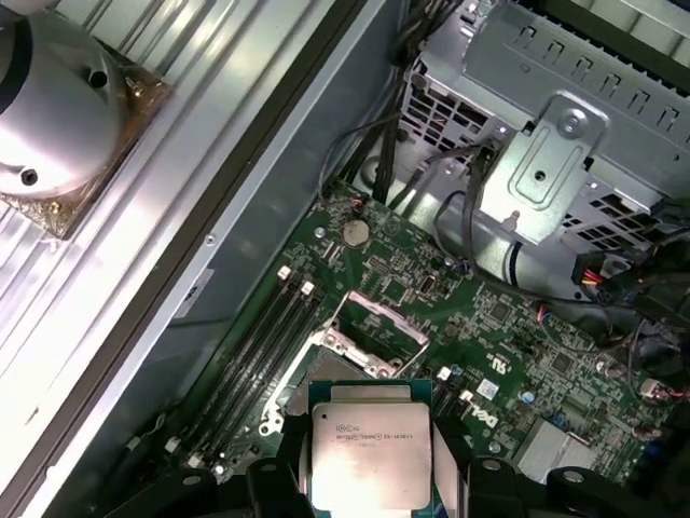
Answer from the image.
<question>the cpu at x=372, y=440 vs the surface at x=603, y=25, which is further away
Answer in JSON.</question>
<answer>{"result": "surface at x=603, y=25"}</answer>
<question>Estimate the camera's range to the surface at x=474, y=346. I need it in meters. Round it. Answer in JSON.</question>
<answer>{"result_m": 0.32}</answer>
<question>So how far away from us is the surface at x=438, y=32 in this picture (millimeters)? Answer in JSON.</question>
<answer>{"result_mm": 255}</answer>
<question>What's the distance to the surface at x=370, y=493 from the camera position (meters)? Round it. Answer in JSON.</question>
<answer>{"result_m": 0.15}</answer>
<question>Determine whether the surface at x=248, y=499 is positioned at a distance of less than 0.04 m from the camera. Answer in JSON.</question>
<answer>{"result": false}</answer>
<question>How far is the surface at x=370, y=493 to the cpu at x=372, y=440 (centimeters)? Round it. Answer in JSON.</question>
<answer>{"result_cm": 2}</answer>
